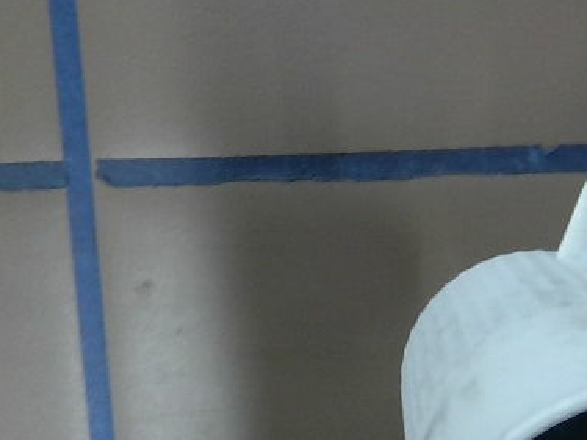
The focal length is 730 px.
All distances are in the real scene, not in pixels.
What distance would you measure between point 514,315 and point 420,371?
30mm

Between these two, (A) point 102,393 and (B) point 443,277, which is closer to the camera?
(B) point 443,277

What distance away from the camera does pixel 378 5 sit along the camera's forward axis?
0.873ft

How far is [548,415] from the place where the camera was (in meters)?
0.123

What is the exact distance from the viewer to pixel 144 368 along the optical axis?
0.961ft

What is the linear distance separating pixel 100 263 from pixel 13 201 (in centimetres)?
4.0

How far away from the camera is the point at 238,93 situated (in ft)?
0.903

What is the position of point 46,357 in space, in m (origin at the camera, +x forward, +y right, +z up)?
(0.296, -0.098, -0.055)

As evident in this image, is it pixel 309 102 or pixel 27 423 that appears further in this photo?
pixel 27 423

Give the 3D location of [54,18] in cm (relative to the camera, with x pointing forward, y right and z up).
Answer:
(27.8, -8.5, 7.2)

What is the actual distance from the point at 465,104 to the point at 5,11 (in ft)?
0.555

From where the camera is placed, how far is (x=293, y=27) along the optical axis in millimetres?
270

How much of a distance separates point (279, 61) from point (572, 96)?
10.7 centimetres

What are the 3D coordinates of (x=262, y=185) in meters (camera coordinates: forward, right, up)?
(0.279, -0.011, 0.013)

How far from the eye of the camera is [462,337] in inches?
6.85

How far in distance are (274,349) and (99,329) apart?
0.069 m

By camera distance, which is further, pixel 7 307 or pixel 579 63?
pixel 7 307

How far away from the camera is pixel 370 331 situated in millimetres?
282

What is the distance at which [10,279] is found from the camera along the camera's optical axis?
293mm

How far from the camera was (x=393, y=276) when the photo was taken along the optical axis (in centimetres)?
27.8

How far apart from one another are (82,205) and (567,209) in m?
0.183
